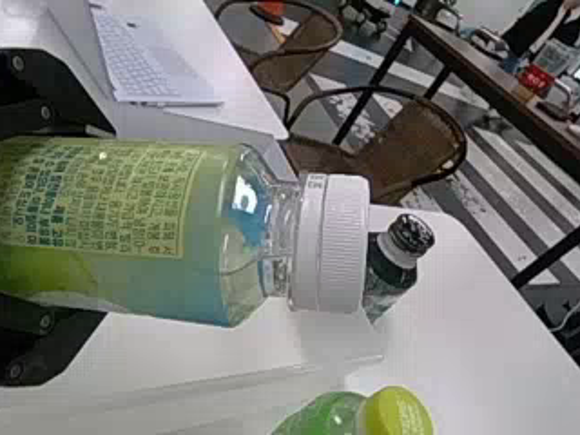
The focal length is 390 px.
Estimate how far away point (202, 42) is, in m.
1.05
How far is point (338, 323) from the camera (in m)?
0.34
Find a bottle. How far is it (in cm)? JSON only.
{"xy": [120, 232], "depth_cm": 10.7}
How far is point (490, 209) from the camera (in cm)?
321.1
